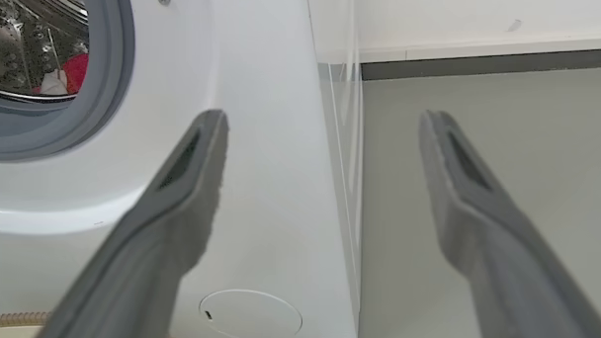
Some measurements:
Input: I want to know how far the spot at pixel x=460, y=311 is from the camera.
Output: approx. 25.0 in
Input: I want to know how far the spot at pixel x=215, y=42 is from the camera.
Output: approx. 13.0 in
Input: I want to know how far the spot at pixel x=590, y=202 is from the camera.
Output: approx. 28.2 in
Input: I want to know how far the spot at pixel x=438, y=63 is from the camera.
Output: approx. 38.9 in
